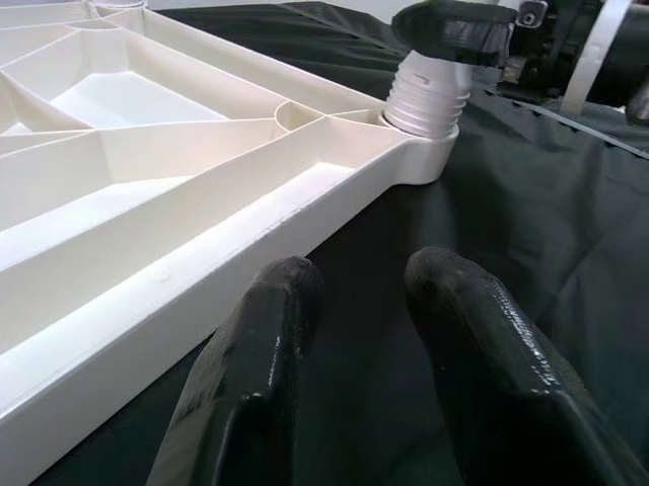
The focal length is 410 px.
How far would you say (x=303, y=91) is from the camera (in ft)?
0.995

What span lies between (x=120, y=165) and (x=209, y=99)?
110mm

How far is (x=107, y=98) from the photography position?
28.3cm

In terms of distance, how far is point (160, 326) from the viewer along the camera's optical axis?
0.435ft

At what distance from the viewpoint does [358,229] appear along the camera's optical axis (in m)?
0.222

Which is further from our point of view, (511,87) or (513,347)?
(511,87)

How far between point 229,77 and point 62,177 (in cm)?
14.5

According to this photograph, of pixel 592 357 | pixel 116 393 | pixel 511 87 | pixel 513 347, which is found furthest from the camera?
pixel 511 87

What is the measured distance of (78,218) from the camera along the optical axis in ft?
0.615

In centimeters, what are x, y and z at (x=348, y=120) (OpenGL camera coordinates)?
(1.1, 7.6, -25.1)

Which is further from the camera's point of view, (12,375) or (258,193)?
(258,193)

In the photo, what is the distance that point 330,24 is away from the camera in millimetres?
545

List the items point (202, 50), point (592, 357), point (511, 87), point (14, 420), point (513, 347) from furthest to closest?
1. point (202, 50)
2. point (511, 87)
3. point (592, 357)
4. point (14, 420)
5. point (513, 347)

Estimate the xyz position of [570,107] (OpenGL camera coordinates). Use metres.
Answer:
(0.129, 0.075, -0.222)

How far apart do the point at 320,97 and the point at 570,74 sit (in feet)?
0.518

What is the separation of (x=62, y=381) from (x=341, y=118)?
200 mm

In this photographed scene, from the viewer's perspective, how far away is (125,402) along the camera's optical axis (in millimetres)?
130

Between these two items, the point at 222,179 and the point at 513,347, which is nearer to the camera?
the point at 513,347

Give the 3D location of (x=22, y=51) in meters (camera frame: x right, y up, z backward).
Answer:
(-0.214, 0.137, -0.286)

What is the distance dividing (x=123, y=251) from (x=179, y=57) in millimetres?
213

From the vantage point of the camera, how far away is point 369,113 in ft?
0.920

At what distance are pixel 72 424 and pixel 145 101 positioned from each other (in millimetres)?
236

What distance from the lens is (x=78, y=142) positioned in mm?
192
